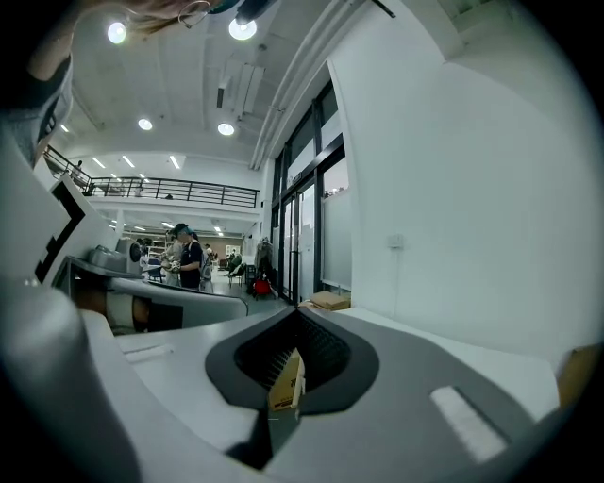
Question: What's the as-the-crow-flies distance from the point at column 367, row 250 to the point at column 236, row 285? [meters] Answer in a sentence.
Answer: The vector from the point at column 367, row 250 to the point at column 236, row 285 has a length of 4.26 m.

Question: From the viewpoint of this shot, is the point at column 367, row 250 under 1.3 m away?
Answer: Yes

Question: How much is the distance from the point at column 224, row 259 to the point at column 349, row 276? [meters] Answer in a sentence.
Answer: Taking depth into account, the point at column 224, row 259 and the point at column 349, row 276 are 4.91 m apart.

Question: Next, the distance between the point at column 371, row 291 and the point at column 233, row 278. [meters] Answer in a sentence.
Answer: Going straight from the point at column 371, row 291 to the point at column 233, row 278 covers 4.57 m.

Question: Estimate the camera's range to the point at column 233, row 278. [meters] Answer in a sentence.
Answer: The point at column 233, row 278 is at a depth of 4.47 m.

